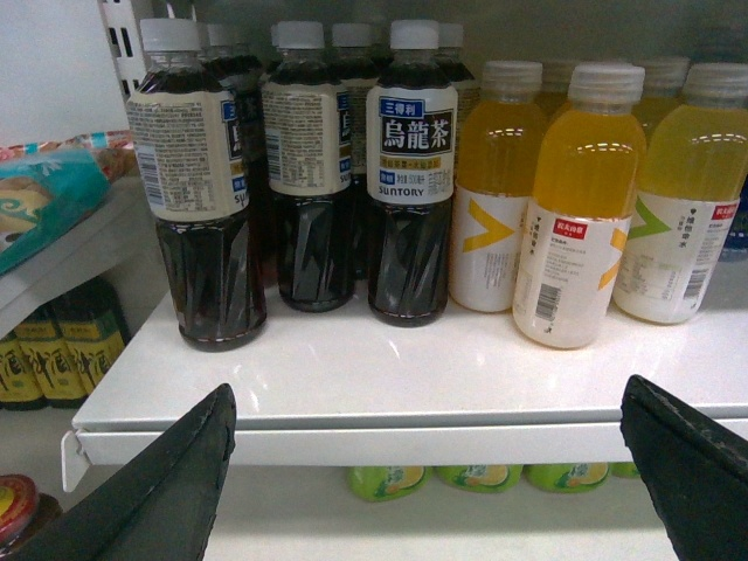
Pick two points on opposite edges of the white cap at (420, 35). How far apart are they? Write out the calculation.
True span ≈ 3.0 cm
Endpoints: (390, 35), (438, 35)
Span in pixels = 438 - 390 = 48 px
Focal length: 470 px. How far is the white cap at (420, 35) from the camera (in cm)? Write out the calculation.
Depth = focal length × true span / span in pixels = 470 × 3.0 / 48 = 29.4 cm
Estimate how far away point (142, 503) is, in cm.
6.6
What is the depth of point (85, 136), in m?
0.510
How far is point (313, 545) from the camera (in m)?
0.476
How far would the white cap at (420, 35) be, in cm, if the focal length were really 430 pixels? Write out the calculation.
Depth = focal length × true span / span in pixels = 430 × 3.0 / 48 = 26.9 cm
